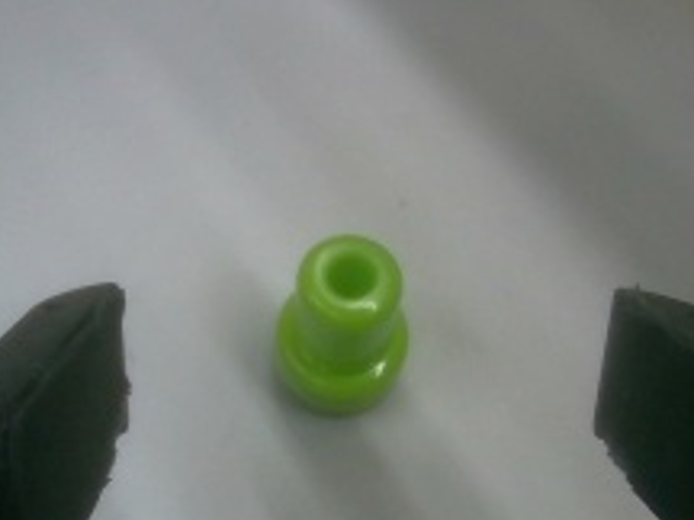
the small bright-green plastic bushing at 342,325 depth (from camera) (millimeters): 110
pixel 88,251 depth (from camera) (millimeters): 155
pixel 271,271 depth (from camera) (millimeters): 156
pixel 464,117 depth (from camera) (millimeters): 179
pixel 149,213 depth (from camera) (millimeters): 161
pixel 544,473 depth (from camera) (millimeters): 138
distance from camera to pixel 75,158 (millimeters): 167
